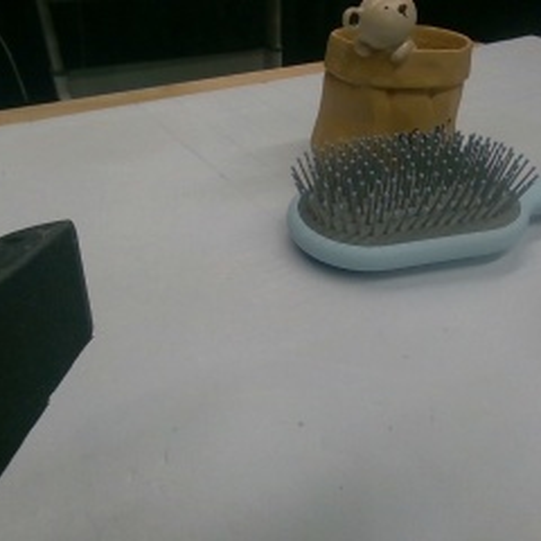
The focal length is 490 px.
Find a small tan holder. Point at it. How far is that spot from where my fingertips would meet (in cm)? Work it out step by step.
Where the fingertips would meet: pixel (320, 249), depth ≈ 10.8 cm
Small tan holder: pixel (382, 98), depth ≈ 24.5 cm
Ahead = object depth - fingertip depth = 24.5 - 10.8 = 13.7 cm
Right of the fingertips ≈ 3.7 cm
Down from the fingertips ≈ -8.2 cm
Straight-line distance = √(ahead² + right² + down²) = √(13.7² + 3.7² + (-8.2)²) = 16.4 cm
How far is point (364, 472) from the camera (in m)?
0.14
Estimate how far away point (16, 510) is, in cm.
13.3
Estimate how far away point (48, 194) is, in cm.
27.2
